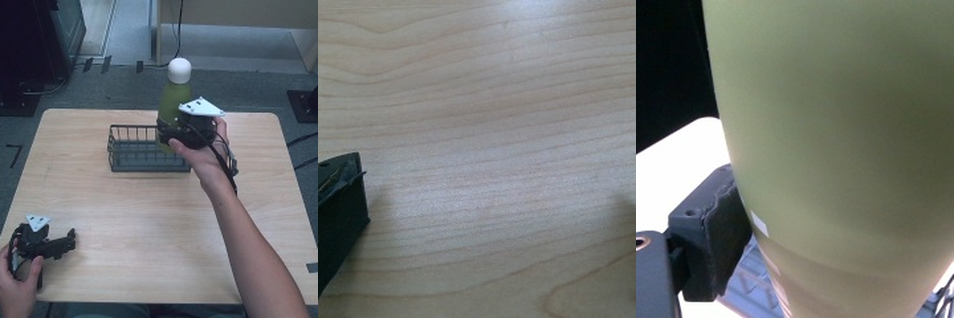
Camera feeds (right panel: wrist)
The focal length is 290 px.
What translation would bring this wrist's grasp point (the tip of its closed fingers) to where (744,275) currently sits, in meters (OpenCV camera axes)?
(-0.074, 0.113, 0.194)

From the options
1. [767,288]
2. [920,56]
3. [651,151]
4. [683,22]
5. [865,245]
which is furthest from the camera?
[683,22]

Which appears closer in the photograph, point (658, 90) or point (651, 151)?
point (651, 151)

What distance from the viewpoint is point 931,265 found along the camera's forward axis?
0.211ft

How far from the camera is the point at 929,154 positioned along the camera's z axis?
0.145 ft

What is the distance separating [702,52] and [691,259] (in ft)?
4.416

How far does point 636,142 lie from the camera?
119.8 centimetres

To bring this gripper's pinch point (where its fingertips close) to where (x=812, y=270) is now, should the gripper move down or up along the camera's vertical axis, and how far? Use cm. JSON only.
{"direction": "down", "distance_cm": 2.0}

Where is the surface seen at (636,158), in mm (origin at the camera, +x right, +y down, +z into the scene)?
(-254, -1, 501)

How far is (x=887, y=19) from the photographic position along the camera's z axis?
0.114ft

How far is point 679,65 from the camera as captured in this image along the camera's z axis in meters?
1.220

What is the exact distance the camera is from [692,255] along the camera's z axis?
0.241 feet

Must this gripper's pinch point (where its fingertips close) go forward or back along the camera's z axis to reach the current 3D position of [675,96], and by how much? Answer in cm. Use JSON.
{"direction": "forward", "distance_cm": 114.0}

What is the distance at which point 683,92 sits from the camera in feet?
4.171

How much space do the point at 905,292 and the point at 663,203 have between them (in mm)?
408

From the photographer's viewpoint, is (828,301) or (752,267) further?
(752,267)

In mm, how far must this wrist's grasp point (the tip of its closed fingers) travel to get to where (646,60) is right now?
1211

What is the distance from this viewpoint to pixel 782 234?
0.216ft

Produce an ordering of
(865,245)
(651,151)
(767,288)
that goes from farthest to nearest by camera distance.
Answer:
(651,151)
(767,288)
(865,245)

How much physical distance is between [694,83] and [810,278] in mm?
1350

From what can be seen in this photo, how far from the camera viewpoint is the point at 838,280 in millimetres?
68

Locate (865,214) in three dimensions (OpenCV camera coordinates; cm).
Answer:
(1.3, 1.0, 5.3)

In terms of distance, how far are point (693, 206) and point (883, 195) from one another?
47 millimetres

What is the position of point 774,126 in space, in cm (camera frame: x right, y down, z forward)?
(-0.3, -0.6, 5.0)

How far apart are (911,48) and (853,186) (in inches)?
0.96

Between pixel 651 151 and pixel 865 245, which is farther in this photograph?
pixel 651 151

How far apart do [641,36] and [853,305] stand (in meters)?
1.240
